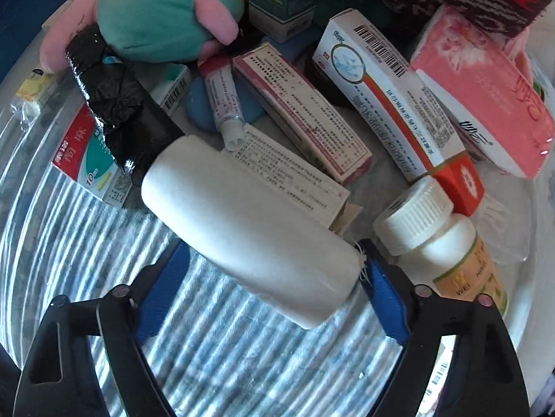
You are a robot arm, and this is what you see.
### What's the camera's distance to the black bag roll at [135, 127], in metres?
That's 0.102 metres.

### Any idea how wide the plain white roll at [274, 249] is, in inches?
Around 1.5 inches, I'd say.

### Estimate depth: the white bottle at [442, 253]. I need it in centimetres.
8.7 centimetres from the camera.

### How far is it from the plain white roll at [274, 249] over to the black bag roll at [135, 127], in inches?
About 3.4 inches apart.

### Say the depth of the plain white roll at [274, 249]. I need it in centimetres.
Close to 8.6 centimetres.

